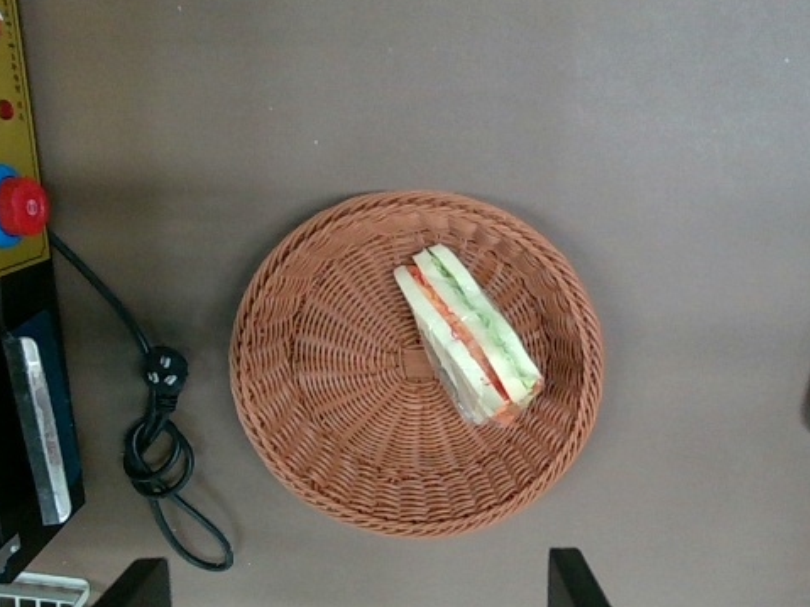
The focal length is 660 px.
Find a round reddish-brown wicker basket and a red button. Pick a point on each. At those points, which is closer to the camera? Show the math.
Round reddish-brown wicker basket: at (322, 416), depth ≈ 56.9 cm
Red button: at (21, 207), depth ≈ 44.9 cm
Comparison: 44.9 < 56.9
Closer: red button
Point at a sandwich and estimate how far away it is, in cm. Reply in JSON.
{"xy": [469, 335], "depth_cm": 46.8}
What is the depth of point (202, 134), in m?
0.512
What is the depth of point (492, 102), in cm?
50.9
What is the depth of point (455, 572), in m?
0.637
